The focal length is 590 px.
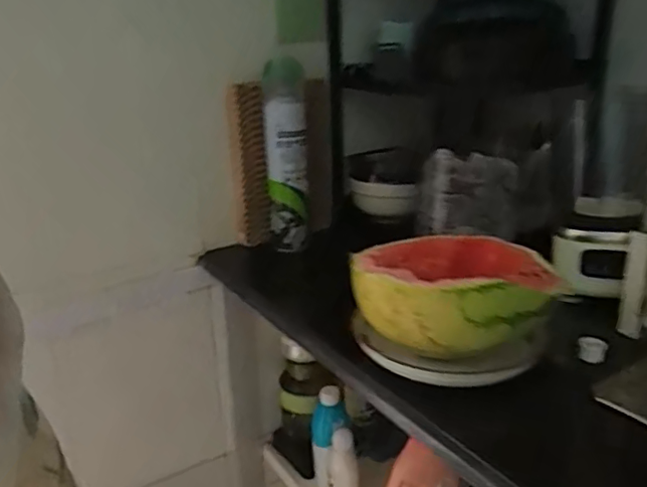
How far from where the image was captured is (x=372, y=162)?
1.023 meters

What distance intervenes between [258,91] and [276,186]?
16.7 cm

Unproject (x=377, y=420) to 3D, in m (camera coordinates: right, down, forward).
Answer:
(0.103, 0.339, 1.130)

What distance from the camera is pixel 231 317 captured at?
106.7cm

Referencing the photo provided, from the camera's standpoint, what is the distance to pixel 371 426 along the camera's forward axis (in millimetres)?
1142

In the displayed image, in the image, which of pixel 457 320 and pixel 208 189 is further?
pixel 208 189

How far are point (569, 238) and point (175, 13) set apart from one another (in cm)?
87.1

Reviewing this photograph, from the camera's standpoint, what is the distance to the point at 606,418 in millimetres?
536

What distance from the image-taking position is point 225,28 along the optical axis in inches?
41.95

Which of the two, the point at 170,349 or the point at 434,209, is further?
the point at 170,349

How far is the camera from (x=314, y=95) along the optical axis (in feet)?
3.436

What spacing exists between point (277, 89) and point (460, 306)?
553 millimetres

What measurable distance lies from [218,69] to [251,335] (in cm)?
48.9

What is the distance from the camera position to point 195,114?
1085 mm

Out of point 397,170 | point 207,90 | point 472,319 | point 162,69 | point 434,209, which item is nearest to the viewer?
point 472,319

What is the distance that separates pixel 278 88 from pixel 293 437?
625mm

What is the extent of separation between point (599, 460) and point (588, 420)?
0.116ft

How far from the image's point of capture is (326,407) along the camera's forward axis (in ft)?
3.226

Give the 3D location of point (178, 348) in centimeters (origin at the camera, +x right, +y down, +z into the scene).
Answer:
(-26.1, 18.9, 105.8)

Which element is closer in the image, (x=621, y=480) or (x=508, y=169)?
(x=621, y=480)

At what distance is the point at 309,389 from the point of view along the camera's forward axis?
1.024 meters

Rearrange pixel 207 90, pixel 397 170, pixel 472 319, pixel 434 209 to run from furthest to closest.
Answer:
pixel 207 90 > pixel 397 170 > pixel 434 209 > pixel 472 319

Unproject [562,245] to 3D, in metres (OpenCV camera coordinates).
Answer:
(0.305, 0.002, 0.750)
